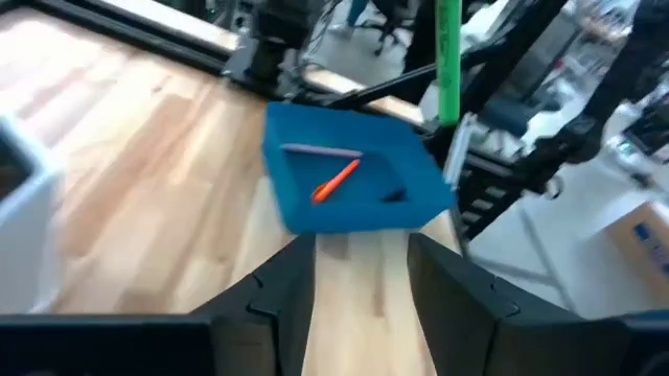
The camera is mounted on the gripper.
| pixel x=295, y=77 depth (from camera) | 60.4 cm |
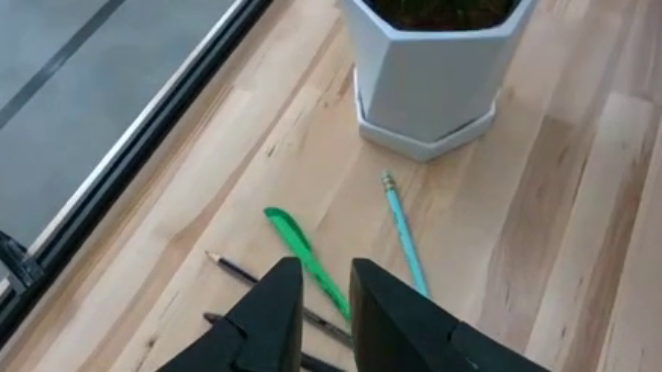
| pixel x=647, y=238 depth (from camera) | 39.5 cm |
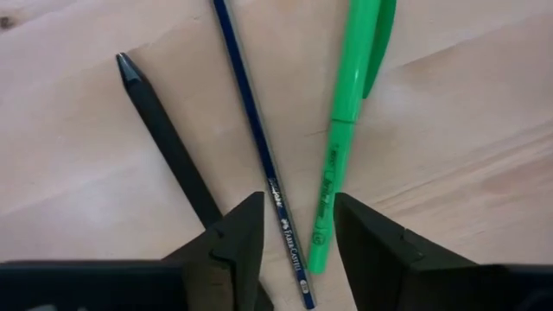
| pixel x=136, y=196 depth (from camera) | 13.3 cm |
